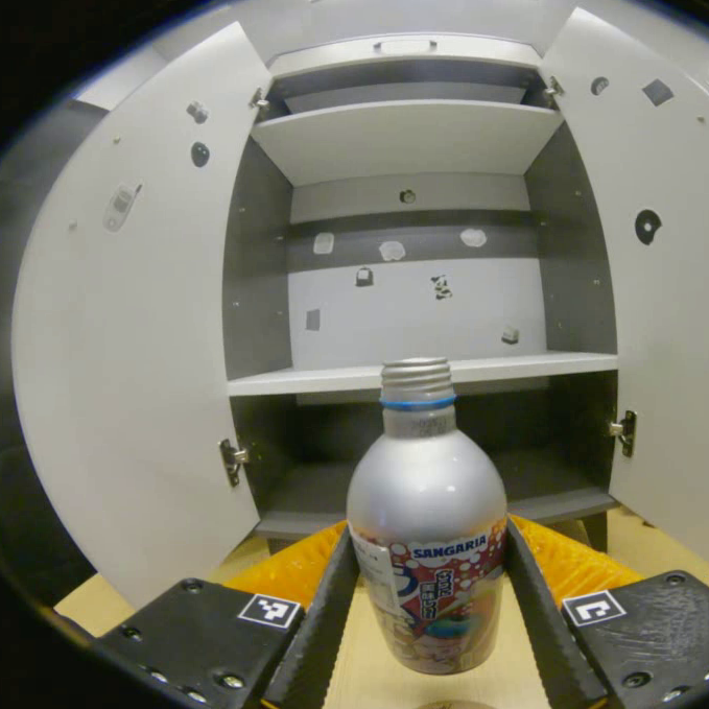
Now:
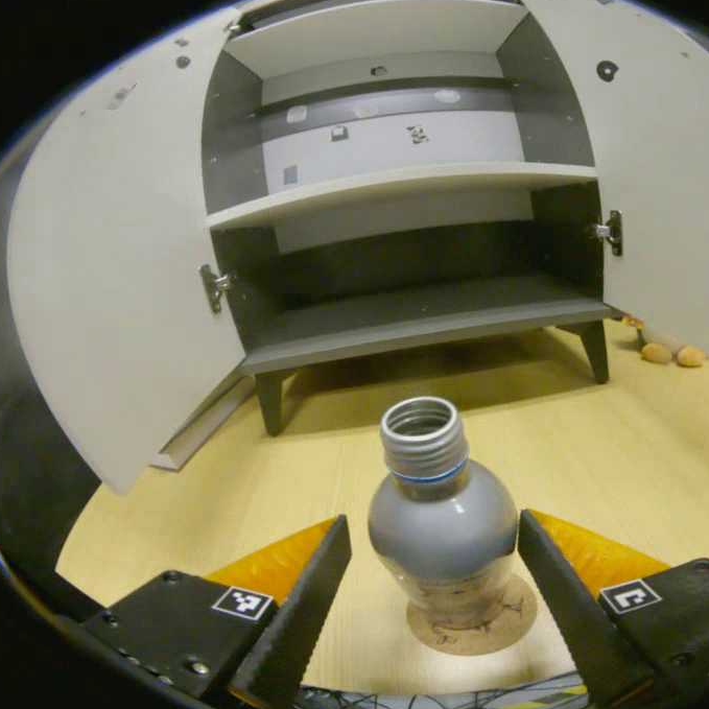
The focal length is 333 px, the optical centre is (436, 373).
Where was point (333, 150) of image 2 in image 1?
[357, 298]
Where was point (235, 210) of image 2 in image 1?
[256, 379]
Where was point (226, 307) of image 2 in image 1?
[243, 480]
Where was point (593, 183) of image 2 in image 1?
[613, 373]
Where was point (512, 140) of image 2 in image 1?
[534, 298]
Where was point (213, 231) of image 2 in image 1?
[233, 399]
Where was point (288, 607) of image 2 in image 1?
on the gripper
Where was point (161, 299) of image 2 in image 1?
[182, 481]
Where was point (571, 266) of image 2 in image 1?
[582, 447]
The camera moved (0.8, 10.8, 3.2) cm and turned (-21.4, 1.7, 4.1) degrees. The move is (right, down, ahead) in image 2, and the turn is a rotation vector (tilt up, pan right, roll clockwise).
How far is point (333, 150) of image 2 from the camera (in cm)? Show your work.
Same point in image 1: (357, 298)
Lens distortion: too large to triangulate
Depth ~ 45.3 cm
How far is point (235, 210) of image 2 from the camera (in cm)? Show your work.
Same point in image 1: (256, 379)
Lens distortion: too large to triangulate
Depth ~ 26.1 cm
